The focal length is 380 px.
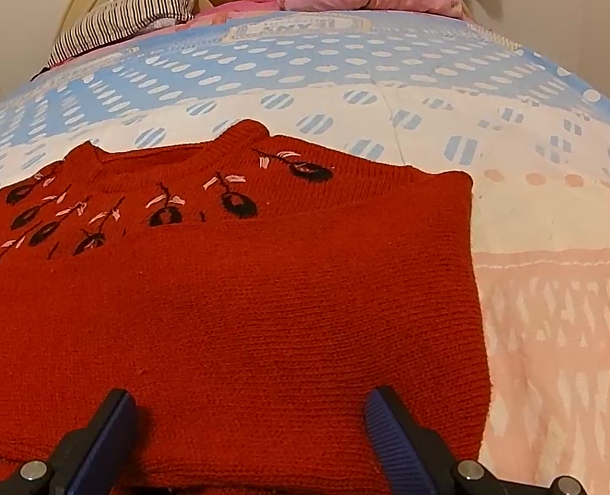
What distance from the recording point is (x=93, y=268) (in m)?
0.157

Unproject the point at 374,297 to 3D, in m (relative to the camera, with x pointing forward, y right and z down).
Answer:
(0.137, 0.026, 0.018)

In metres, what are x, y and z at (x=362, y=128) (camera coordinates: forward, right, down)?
(0.275, 0.045, -0.091)

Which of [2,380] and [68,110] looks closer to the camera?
[2,380]

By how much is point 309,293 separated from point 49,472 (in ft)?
0.341

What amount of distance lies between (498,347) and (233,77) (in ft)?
1.391

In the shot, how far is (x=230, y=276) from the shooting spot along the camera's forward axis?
0.146m

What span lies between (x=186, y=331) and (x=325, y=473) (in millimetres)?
69

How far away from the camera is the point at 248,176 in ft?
0.747

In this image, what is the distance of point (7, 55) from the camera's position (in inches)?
56.00

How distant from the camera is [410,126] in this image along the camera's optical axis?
0.272 meters

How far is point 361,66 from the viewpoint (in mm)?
418

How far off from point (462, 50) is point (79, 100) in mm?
616

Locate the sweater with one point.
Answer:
(184, 301)

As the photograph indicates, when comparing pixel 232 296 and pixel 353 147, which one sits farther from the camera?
pixel 353 147

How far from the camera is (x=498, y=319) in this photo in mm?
143

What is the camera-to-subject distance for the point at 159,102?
1.278 ft

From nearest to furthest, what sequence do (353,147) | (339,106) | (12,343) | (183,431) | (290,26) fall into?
(183,431) < (12,343) < (353,147) < (339,106) < (290,26)
